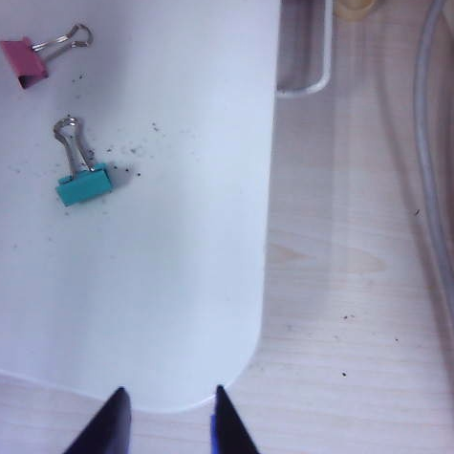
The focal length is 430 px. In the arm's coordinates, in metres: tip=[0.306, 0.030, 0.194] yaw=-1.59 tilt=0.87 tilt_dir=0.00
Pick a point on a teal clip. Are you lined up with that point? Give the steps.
Teal clip: at (82, 185)
Spot straight below the gripper: (204, 378)
Offset right in the picture: about -0.062 m
Offset up in the picture: about 0.090 m
Picture right, in the arm's axes = (cos(yaw), sin(yaw)) = (cos(-1.59), sin(-1.59)) = (-0.019, -1.000)
Picture up, in the arm's axes = (-sin(yaw), cos(yaw)) = (1.000, -0.019)
Move = offset right * picture right + offset up * picture up = -0.062 * (-0.019, -1.000) + 0.090 * (1.000, -0.019) = (0.091, 0.060) m
New position = tip + move = (0.306, 0.030) + (0.091, 0.060) = (0.397, 0.090) m
Length of the move = sqrt(0.091^2 + 0.060^2) = 0.109 m
Lined up (within 0.02 m)? 0.109 >= 0.02, so no
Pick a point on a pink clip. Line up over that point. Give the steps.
Pink clip: at (25, 61)
Spot straight below the gripper: (204, 378)
Offset right in the picture: about -0.101 m
Offset up in the picture: about 0.161 m
Picture right, in the arm's axes = (cos(yaw), sin(yaw)) = (cos(-1.59), sin(-1.59)) = (-0.019, -1.000)
Picture up, in the arm's axes = (-sin(yaw), cos(yaw)) = (1.000, -0.019)
Move = offset right * picture right + offset up * picture up = -0.101 * (-0.019, -1.000) + 0.161 * (1.000, -0.019) = (0.163, 0.098) m
New position = tip + move = (0.306, 0.030) + (0.163, 0.098) = (0.469, 0.128) m
Length of the move = sqrt(0.163^2 + 0.098^2) = 0.190 m
Lined up already (within 0.02 m)? 0.190 >= 0.02, so no
